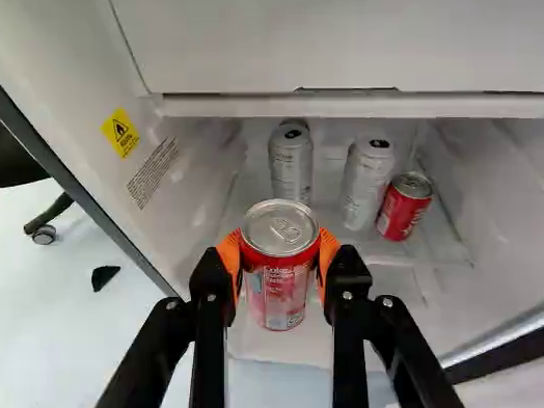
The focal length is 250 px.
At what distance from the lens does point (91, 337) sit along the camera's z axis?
68.4cm

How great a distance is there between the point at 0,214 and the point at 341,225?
1.395m

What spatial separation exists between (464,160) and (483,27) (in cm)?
28.0

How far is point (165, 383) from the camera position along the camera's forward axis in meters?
0.111

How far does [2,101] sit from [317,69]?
19.6cm

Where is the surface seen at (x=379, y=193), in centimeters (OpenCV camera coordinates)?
(15.1, -1.5, 34.3)

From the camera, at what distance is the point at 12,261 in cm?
87.4

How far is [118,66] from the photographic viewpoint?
19.2cm

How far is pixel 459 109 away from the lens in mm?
199

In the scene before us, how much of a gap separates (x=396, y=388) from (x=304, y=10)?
8.38 inches

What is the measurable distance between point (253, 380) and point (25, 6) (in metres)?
0.703

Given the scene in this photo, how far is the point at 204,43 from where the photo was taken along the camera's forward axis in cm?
17.8

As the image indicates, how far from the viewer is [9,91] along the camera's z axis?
0.132m

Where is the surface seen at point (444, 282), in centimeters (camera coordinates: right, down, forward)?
(30.4, 13.9, 42.7)

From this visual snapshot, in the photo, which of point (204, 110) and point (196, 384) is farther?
point (204, 110)

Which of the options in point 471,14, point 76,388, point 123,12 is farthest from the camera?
point 76,388

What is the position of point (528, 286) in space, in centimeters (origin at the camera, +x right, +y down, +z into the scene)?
(29.4, 9.4, 26.9)

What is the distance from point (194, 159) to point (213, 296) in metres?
0.243

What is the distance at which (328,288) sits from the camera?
13.1 cm

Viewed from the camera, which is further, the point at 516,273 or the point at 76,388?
the point at 76,388

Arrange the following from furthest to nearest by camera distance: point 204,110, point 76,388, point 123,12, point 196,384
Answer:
point 76,388
point 204,110
point 123,12
point 196,384

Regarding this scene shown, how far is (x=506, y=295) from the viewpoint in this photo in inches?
11.85
